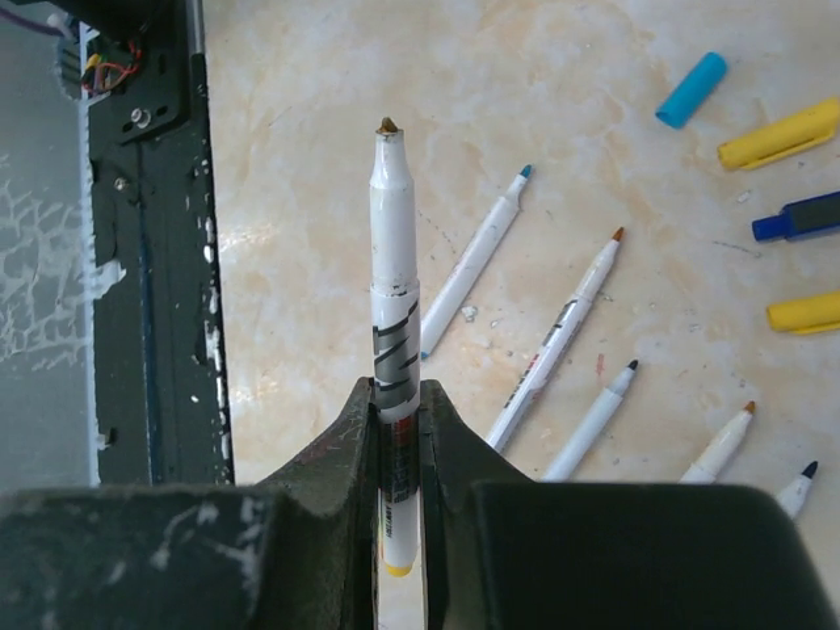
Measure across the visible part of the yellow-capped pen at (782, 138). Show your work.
Actual span ≈ 1.4 cm
Opposite edges: (776, 122), (789, 154)
Span in the image = √((789 - 776)² + (154 - 122)²) = 35 px
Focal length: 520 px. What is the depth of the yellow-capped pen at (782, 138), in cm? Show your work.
Distance = focal length · actual span / span in the image = 520 · 1.4 / 35 = 20.8 cm
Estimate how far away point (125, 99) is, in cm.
37.5
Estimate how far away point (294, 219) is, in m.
0.314
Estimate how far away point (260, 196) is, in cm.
32.7
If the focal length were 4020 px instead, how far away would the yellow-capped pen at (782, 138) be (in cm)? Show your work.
Distance = focal length · actual span / span in the image = 4020 · 1.4 / 35 = 160.8 cm
